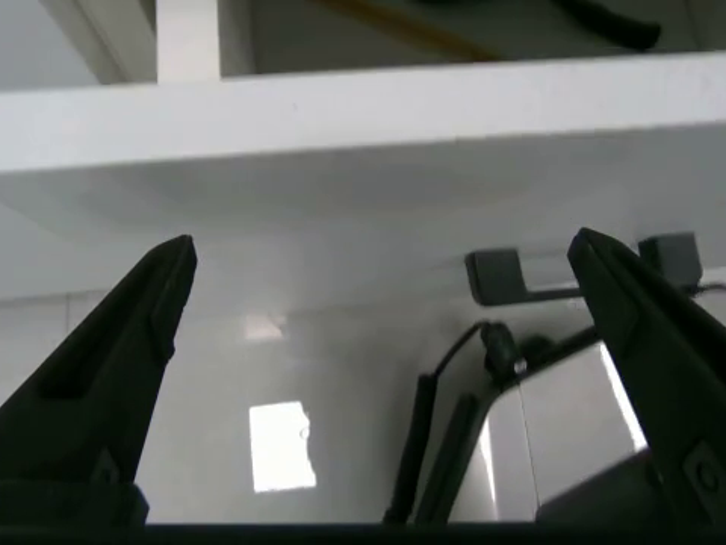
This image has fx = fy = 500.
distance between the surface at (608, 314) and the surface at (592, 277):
0.4 in
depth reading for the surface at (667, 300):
3.8 in
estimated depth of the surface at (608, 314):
4.2 in
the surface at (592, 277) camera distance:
4.5 in
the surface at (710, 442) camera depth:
3.1 in
